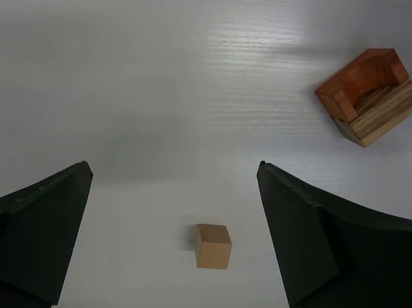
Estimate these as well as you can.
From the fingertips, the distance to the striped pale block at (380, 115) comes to 0.194 m.
